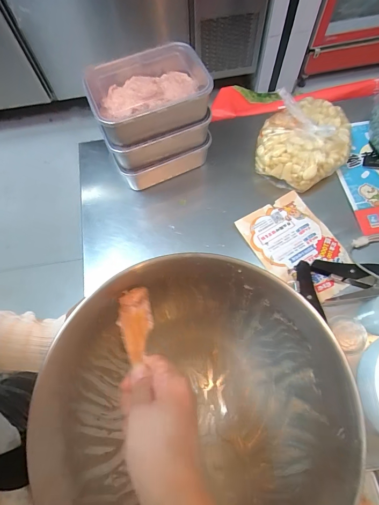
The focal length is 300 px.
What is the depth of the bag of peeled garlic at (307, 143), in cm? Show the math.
Endpoints: (255, 146), (350, 146)
Physical span: about 18.1 cm
Apparent span = 350 - 255 = 95 px
Depth = focal length * physical span / apparent span = 300 * 18.1 / 95 = 57.2 cm
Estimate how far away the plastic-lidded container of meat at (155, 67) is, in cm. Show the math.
Endpoints: (91, 111), (210, 75)
Physical span: about 19.3 cm
Apparent span = sqrt((210 - 91)^2 + (111 - 75)^2) = 124 px
Depth = focal length * physical span / apparent span = 300 * 19.3 / 124 = 46.7 cm
